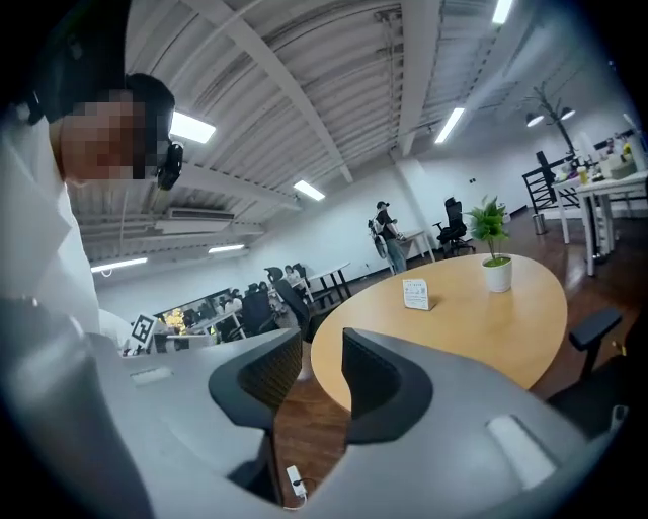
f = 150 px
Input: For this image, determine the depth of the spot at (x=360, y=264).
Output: 13.9 feet
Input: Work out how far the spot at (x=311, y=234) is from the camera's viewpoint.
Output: 15.3 feet
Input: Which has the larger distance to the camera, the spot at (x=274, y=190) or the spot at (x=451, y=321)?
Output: the spot at (x=274, y=190)
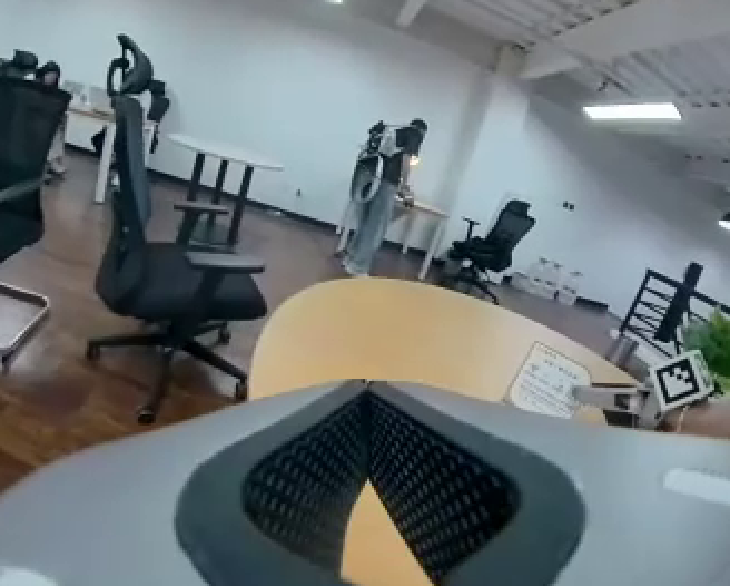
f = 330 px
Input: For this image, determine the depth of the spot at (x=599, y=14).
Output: 6.6 feet
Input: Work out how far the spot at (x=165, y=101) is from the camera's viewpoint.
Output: 10.4 feet
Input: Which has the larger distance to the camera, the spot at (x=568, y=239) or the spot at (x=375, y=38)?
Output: the spot at (x=568, y=239)
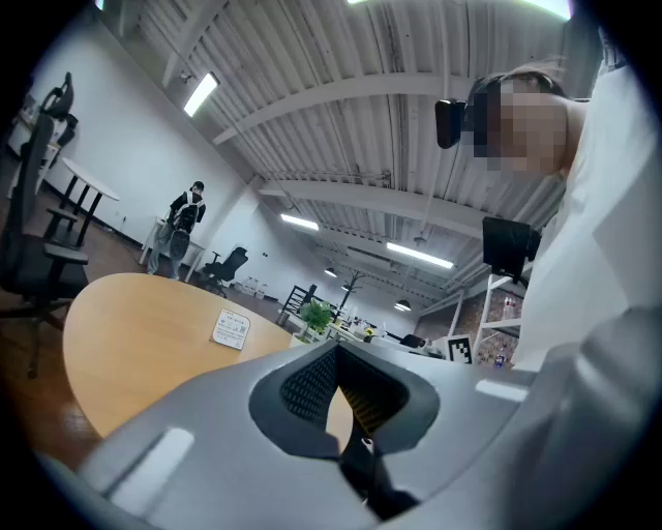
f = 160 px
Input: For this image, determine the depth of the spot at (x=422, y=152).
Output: 5.0 feet
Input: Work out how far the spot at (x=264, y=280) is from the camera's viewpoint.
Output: 16.4 feet
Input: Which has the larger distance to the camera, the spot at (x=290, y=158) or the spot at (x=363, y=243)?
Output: the spot at (x=363, y=243)
